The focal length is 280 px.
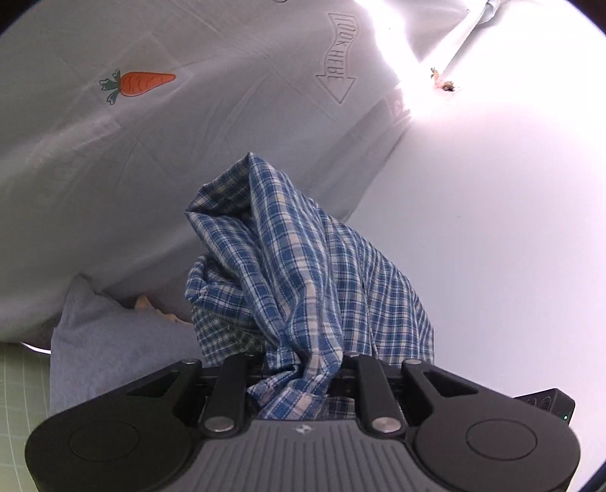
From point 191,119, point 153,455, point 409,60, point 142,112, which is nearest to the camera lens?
point 153,455

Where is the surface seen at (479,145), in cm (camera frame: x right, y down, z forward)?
(30.3, -22.0, 37.8)

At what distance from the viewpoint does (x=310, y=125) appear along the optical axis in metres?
0.32

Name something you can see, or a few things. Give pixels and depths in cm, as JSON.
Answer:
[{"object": "plain white wall", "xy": [492, 235], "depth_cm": 33.7}, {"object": "pale grey sheet", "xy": [159, 158], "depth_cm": 24.7}]

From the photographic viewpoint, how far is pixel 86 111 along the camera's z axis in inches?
6.65

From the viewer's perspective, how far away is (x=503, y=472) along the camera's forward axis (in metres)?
0.04

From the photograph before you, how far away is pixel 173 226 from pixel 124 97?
0.550 feet

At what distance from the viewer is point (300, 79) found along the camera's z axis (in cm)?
26.7

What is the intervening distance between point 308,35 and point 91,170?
0.27 meters

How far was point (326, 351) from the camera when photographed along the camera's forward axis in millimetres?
95

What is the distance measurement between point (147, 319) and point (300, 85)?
36.6cm

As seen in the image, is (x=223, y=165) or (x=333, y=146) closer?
(x=223, y=165)

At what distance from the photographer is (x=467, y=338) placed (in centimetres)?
31.9

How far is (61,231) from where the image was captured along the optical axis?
8.95 inches

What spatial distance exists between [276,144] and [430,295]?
284 mm

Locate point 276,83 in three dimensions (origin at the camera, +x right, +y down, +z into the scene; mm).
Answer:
(-28, -206, 255)

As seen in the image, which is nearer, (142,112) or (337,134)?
(142,112)

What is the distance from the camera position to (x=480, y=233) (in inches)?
13.67
